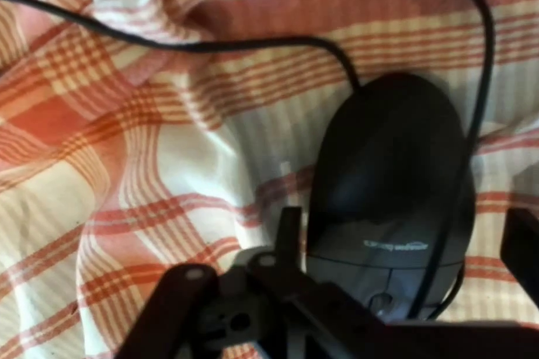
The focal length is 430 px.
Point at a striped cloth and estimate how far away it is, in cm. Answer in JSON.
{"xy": [132, 150], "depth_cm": 15.5}
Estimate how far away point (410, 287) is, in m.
0.160
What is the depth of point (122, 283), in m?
0.179
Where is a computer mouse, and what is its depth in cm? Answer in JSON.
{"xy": [384, 191], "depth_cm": 14.1}
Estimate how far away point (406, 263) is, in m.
0.151
